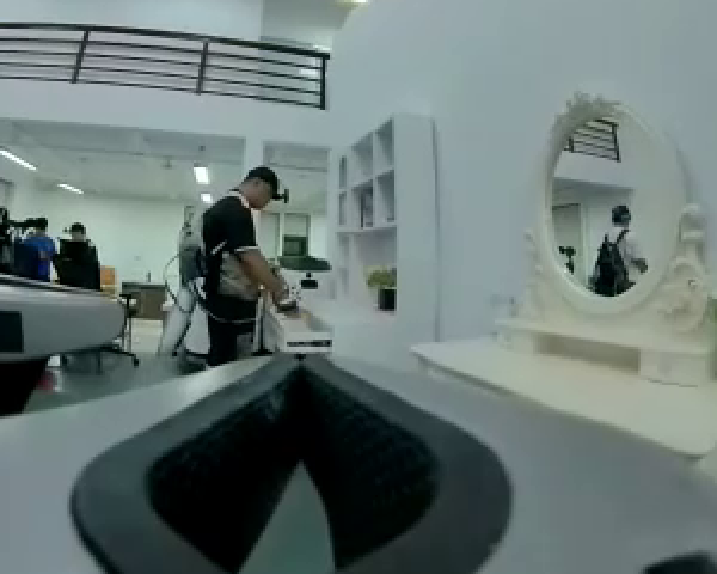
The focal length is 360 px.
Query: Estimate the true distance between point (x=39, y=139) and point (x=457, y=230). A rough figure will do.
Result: Roughly 4.9 meters.
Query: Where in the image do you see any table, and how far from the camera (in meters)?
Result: (x=610, y=386), 0.8 meters
